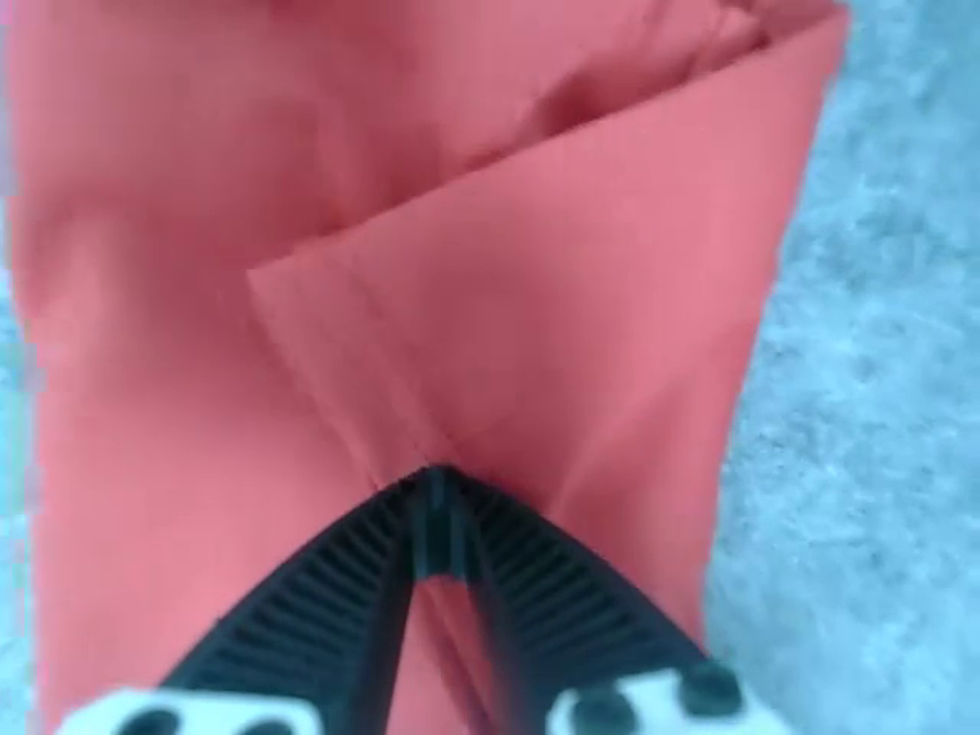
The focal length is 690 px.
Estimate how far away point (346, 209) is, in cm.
12.8
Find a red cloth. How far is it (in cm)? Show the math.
Pixel: (339, 244)
Opposite edges: (37, 362), (746, 362)
Apparent span = 746 − 37 = 709 px
Actual span ≈ 13.5 cm
Depth = focal length × actual span / apparent span = 690 × 13.5 / 709 = 13.1 cm
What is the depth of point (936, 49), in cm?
11.4
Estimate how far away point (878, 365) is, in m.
0.127
